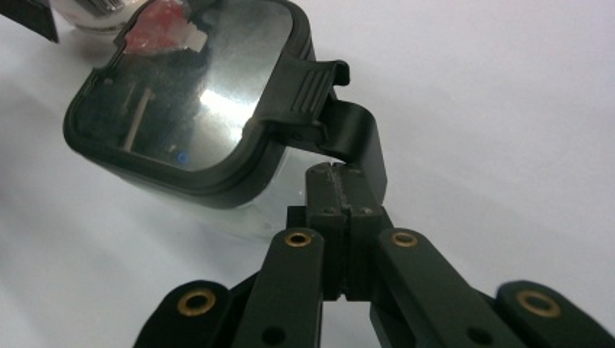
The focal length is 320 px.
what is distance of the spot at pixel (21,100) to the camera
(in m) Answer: About 0.256 m from the camera.
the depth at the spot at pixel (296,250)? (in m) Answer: 0.067 m.
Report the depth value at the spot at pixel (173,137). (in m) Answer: About 0.099 m.
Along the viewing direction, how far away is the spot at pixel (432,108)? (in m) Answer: About 0.177 m.
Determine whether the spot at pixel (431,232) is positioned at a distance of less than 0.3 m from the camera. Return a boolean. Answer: true
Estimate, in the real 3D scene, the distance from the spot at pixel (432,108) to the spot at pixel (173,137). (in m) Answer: Best guess: 0.140 m.
